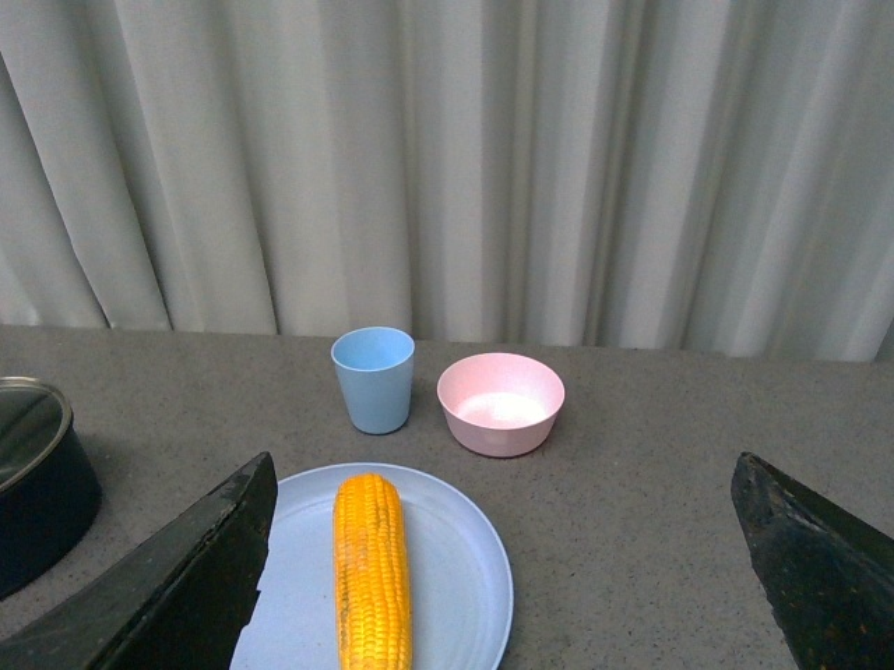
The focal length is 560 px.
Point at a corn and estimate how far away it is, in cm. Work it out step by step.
Position in the image: (368, 517)
Endpoints: (335, 574), (408, 570)
Apparent size = sqrt((408 - 335)^2 + (574 - 570)^2) = 73 px
Actual size ≈ 4.6 cm
Depth = focal length * actual size / apparent size = 560 * 4.6 / 73 = 35.3 cm
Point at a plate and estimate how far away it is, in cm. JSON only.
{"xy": [461, 575], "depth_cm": 38.8}
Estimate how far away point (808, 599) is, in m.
0.081
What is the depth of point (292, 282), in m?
0.681
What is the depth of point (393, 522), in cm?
37.9
